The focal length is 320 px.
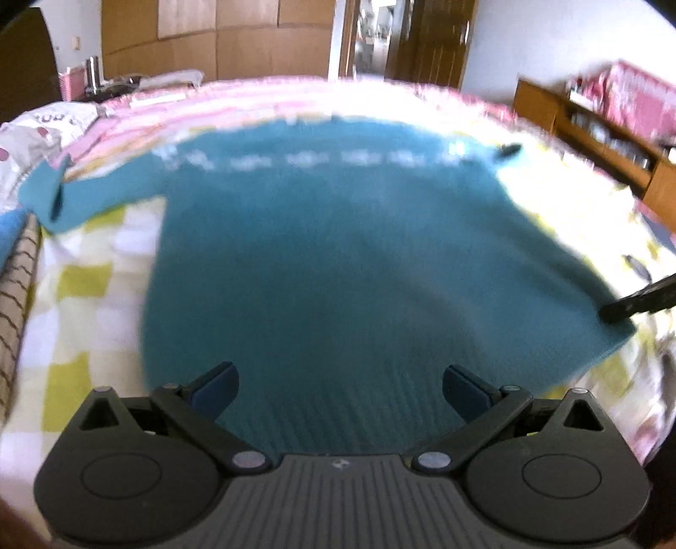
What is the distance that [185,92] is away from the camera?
0.88 meters

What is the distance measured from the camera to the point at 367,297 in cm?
21.7

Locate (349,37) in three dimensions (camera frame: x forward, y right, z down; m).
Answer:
(2.162, 0.083, -2.321)

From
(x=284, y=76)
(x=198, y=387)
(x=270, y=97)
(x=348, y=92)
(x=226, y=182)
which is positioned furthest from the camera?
(x=284, y=76)

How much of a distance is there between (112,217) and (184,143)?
0.603 feet

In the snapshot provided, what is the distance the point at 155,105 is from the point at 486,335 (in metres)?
1.10

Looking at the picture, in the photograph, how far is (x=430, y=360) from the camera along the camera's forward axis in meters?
0.19

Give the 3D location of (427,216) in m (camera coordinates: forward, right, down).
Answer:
(0.304, 0.088, -0.077)

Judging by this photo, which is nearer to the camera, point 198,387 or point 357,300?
point 198,387

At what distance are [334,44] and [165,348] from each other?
2627 mm

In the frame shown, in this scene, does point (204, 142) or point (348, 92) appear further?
point (348, 92)

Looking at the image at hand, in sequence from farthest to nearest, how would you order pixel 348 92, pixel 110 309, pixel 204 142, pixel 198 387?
1. pixel 348 92
2. pixel 204 142
3. pixel 110 309
4. pixel 198 387

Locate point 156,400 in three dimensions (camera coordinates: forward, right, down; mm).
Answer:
(79, -55, 32)

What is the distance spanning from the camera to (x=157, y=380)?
156 mm

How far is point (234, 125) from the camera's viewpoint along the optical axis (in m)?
0.55

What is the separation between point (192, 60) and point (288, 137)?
6.582ft

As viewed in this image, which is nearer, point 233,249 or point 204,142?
point 233,249

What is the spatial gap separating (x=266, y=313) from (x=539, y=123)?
1.86 meters

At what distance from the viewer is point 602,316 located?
0.746ft

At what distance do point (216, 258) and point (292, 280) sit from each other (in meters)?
0.07

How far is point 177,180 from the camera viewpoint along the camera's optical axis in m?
0.29

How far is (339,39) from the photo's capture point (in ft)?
6.54

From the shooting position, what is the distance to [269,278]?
221 mm
